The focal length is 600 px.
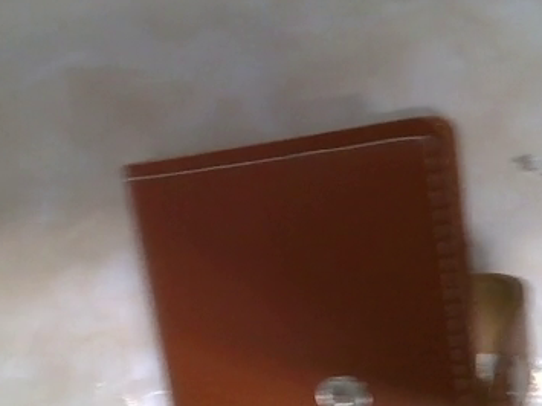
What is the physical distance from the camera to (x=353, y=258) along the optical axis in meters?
0.12

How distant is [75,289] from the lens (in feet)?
0.50

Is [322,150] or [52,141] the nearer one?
[322,150]

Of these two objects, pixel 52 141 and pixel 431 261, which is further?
pixel 52 141

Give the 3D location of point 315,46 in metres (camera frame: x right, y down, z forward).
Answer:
(0.010, -0.038, 0.148)

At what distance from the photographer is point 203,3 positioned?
0.14 m

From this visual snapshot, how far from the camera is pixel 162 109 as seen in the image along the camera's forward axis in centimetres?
14.8

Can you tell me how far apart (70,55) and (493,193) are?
0.361 feet

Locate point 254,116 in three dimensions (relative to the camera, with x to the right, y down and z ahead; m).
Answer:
(-0.004, -0.021, 0.149)

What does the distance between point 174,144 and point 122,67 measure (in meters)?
0.02

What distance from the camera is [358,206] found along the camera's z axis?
0.12 meters

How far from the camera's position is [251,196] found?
123 millimetres

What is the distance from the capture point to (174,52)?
0.15 metres

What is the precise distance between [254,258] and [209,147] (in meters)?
0.04

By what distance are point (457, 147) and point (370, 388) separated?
0.07m

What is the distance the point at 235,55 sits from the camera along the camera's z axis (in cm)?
14.7

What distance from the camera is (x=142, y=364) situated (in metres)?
0.16

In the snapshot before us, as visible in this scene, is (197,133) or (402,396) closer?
(402,396)

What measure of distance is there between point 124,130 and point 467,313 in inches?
3.51

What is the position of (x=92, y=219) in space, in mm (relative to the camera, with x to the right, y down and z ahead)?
(-46, 4, 150)

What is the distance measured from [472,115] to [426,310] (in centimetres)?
5.9
